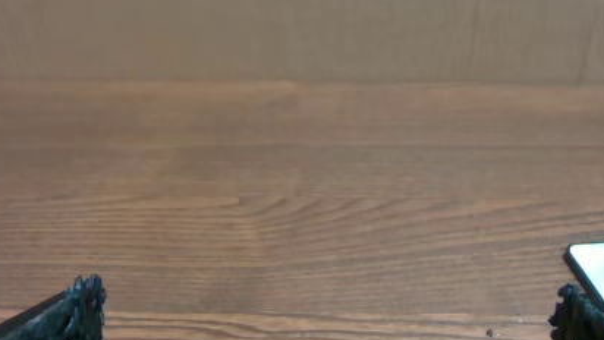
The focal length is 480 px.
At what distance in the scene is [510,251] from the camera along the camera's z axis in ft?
1.126

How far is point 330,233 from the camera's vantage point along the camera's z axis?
0.367 meters

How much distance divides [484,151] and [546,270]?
15.9cm

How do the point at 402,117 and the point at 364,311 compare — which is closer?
the point at 364,311

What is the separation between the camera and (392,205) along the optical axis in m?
0.394

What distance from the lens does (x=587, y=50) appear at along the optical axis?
22.26 inches

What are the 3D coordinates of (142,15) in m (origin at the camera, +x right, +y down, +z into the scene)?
(-0.195, -0.191, 0.591)

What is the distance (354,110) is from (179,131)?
0.192m

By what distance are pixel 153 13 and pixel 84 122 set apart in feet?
0.515

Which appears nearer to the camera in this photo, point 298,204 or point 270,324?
point 270,324

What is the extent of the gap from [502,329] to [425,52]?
1.267ft

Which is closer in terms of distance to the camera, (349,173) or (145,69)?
(349,173)

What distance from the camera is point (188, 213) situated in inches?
15.60

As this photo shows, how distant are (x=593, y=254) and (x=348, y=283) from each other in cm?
17.5

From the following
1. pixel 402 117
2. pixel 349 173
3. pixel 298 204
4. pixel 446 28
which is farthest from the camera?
pixel 446 28

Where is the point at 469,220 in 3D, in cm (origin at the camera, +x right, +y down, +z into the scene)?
(13.4, 4.0, 37.4)

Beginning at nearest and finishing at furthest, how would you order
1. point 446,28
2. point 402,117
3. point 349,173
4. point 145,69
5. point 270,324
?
point 270,324, point 349,173, point 402,117, point 446,28, point 145,69

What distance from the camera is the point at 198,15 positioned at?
0.583 meters

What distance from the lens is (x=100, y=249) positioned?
1.195 feet

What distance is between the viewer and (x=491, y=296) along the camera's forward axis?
12.17 inches

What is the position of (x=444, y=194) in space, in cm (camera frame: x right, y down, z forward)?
(12.3, 2.1, 40.3)

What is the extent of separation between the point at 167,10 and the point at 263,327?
431mm

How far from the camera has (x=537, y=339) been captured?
0.280 m
